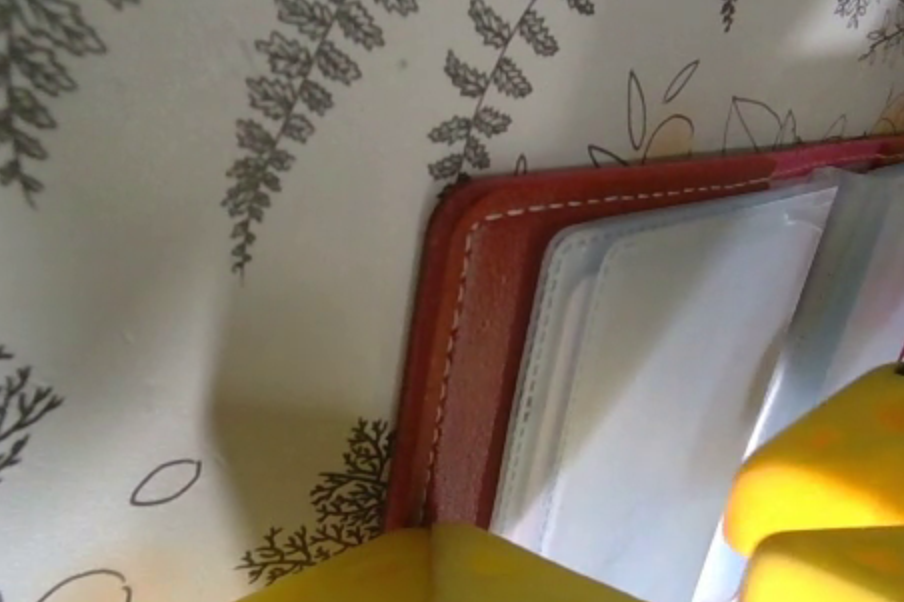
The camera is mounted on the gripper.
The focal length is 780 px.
Q1. How far is the red card holder at (x=489, y=231) from the tool's pointing line, up or down, in the wrist camera image?
A1. Up: 4.3 cm.

Q2. Depth of the red card holder at (x=489, y=231) from the viewer?
A2. 7.7 cm.

Q3. Is the red card holder at (x=489, y=231) left or right of the gripper, and by how much?
A3. Right: 0.5 cm.

